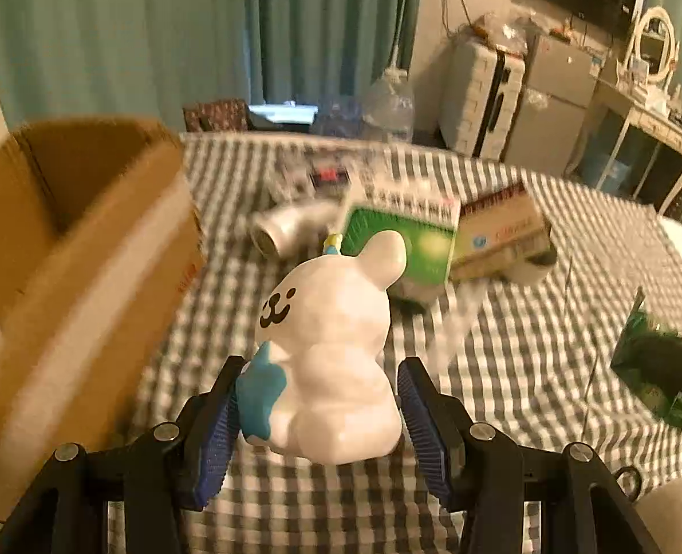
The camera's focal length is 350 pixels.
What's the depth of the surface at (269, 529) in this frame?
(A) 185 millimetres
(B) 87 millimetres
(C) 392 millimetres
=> A
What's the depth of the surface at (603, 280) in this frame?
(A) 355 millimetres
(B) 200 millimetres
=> A
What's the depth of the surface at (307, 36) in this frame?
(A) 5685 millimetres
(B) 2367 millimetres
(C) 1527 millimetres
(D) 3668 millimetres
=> C
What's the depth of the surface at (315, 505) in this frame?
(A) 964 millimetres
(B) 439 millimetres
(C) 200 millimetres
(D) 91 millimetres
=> C
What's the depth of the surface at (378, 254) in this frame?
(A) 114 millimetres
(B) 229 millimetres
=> A
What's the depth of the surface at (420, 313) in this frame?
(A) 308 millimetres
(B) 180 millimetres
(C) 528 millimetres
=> A
